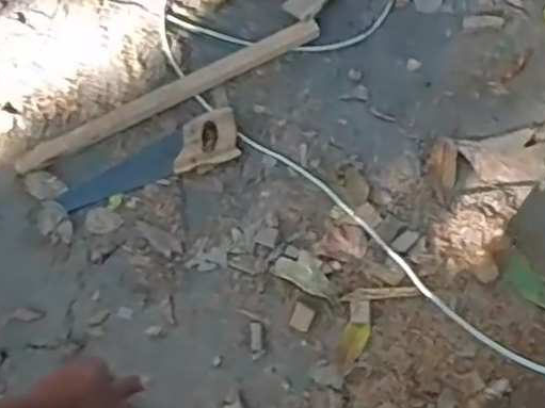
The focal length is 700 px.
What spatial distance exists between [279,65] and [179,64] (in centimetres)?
23.0

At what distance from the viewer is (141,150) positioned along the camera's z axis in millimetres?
1553

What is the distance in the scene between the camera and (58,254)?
1.47 meters

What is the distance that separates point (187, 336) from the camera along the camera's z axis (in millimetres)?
1410

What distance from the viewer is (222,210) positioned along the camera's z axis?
4.895 ft

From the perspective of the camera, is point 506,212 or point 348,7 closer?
point 506,212

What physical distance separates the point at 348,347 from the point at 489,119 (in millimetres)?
593

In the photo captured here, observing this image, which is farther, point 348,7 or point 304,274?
point 348,7

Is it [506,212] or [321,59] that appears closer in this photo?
[506,212]

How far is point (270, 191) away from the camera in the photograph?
150.7 cm

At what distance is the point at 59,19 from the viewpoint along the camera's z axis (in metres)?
1.65

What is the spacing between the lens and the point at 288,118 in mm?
1575

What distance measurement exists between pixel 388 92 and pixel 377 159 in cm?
16.9

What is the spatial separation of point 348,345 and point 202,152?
1.711 feet

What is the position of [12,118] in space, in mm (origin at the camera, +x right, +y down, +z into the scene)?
(-579, -190, 1573)

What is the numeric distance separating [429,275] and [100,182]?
2.385 ft

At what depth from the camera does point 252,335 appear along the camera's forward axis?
1.40 metres

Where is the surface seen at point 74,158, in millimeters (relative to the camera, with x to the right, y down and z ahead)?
(-432, -100, 1537)

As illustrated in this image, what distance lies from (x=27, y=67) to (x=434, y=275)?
3.355 feet

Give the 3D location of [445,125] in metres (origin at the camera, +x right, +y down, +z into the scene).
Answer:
(0.382, -0.174, 1.535)

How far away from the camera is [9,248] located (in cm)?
147.1
